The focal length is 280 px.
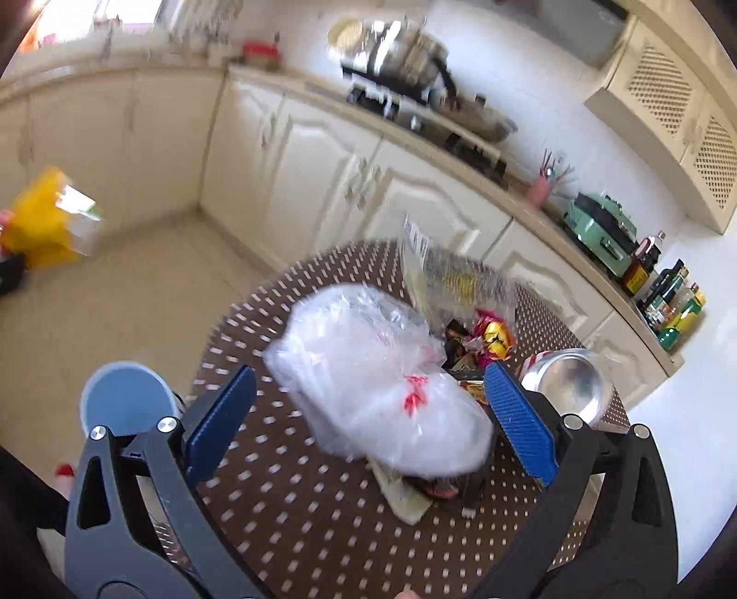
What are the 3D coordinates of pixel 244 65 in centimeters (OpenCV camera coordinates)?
(-70.8, -123.0, 112.2)

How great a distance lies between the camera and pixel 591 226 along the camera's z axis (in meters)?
0.65

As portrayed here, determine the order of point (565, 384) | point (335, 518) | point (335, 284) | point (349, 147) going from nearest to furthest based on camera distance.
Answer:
point (335, 518)
point (565, 384)
point (335, 284)
point (349, 147)

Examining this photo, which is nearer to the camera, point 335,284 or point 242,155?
point 335,284

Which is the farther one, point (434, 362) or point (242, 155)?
point (242, 155)

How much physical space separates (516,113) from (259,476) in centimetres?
131.7

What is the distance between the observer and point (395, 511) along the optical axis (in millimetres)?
114

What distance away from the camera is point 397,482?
128 millimetres

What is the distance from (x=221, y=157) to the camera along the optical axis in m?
1.02

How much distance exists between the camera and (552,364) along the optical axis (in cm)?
14.2

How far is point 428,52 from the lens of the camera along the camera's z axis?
747mm

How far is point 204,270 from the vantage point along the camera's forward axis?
3.441 ft

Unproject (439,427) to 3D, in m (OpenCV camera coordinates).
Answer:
(0.028, 0.059, 0.103)

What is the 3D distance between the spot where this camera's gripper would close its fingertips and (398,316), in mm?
29

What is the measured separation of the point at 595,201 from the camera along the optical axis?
0.64 m

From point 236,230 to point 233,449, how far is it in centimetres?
120.2

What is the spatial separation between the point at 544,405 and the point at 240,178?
120.1 centimetres

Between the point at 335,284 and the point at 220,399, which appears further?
the point at 335,284

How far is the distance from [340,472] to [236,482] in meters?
0.05

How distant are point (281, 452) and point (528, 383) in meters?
0.14

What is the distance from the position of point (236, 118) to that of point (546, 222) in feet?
3.80

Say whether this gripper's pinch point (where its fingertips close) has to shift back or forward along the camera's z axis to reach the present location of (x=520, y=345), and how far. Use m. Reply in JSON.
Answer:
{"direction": "forward", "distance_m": 0.163}

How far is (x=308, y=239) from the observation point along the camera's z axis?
968mm

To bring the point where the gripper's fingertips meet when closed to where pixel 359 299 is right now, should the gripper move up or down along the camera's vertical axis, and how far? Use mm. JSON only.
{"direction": "up", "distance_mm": 29}

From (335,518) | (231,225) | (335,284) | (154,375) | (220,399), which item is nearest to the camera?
(220,399)

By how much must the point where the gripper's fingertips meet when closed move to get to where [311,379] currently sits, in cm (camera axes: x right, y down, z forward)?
(-2.5, 0.2, -1.9)

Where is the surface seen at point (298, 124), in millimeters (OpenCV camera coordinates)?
(-233, -519, 800)
